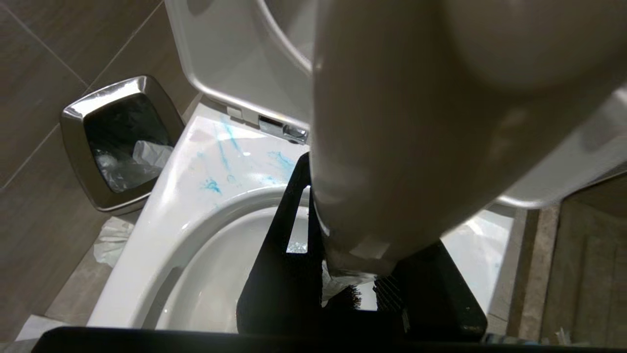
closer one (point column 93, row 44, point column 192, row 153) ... Point column 192, row 153.
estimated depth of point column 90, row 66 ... 21.7 in.
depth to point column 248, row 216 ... 15.9 in.
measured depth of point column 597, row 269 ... 29.3 in.
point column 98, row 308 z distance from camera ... 12.2 in.
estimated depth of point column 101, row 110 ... 21.0 in.
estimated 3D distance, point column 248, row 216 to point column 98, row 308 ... 7.1 in.
